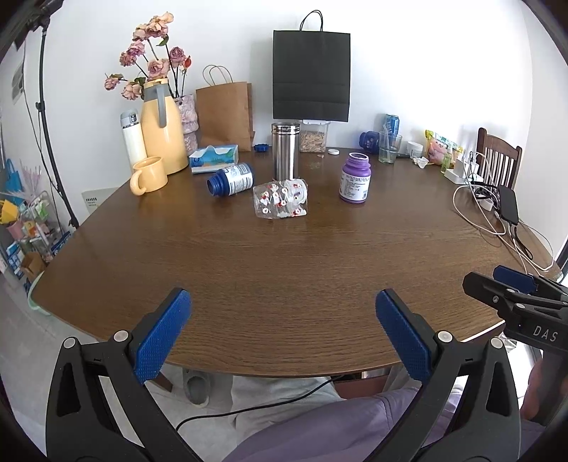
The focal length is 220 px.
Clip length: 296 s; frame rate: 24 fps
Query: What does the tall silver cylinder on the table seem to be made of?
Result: Shiny metal
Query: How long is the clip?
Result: 296 s
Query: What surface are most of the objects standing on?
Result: A brown wooden table
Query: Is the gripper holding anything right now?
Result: No, nothing
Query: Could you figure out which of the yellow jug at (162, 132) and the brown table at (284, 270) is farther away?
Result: The yellow jug
